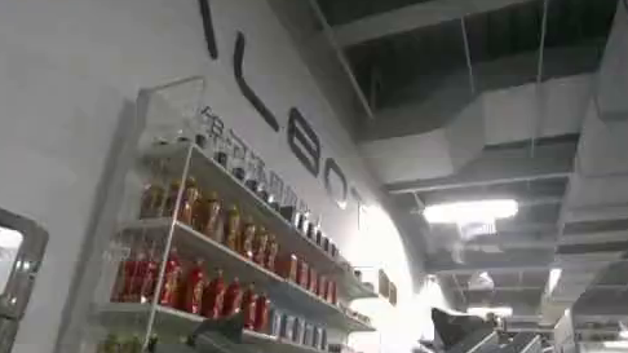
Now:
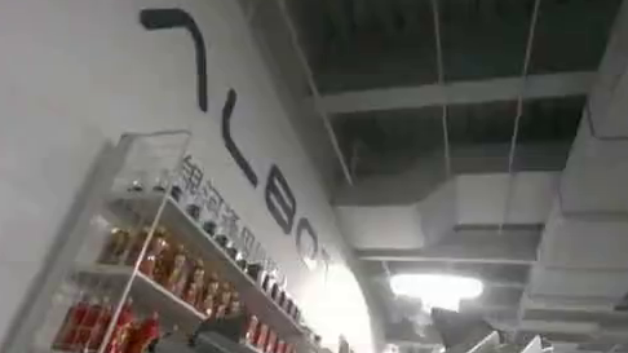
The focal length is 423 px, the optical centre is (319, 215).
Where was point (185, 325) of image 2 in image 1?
[229, 269]
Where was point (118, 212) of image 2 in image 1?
[148, 168]
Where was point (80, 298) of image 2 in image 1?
[128, 253]
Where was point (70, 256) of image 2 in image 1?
[111, 215]
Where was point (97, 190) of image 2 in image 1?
[125, 149]
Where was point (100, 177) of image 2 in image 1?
[125, 136]
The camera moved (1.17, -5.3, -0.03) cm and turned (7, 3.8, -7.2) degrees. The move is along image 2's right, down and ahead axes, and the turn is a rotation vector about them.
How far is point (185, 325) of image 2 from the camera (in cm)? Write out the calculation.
In image 1: (229, 269)
Lens distortion: small
Without the rotation = (229, 269) rotated by (-7, -3.8, 7.2) degrees = (187, 310)
Disparity in y = 310 - 325 = -15 px
Pixels from centre = 310 - 215 = 95 px
Depth = (focal length * move down - pixels from centre * move ahead) / disparity = (423 * (-5.3) - 95 * (-0.03)) / (-15) = (-2241.9 - (-2.85)) / (-15) = -2239.05 / (-15) = 149.3 cm
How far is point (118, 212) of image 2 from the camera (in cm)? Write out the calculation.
In image 1: (148, 168)
Lens distortion: small
Without the rotation = (148, 168) rotated by (-7, -3.8, 7.2) degrees = (120, 196)
Disparity in y = 196 - 212 = -16 px
Pixels from centre = 196 - 215 = -19 px
Depth = (focal length * move down - pixels from centre * move ahead) / disparity = (423 * (-5.3) - (-19) * (-0.03)) / (-16) = (-2241.9 - 0.57) / (-16) = -2242.47 / (-16) = 140.2 cm
